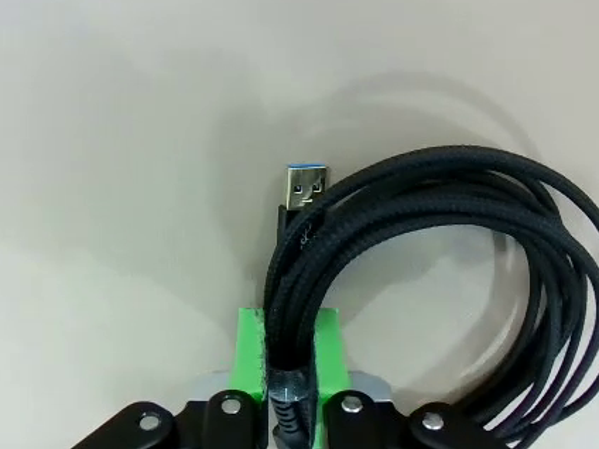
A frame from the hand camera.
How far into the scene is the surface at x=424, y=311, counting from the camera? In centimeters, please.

approx. 17.4 cm

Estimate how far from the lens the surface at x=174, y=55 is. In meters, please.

approx. 0.138 m

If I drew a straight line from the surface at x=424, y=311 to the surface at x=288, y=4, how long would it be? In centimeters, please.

approx. 11.0 cm

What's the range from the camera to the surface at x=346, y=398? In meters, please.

approx. 0.108 m

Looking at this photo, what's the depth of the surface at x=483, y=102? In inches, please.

approx. 5.9 in

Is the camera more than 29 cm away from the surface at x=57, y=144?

no

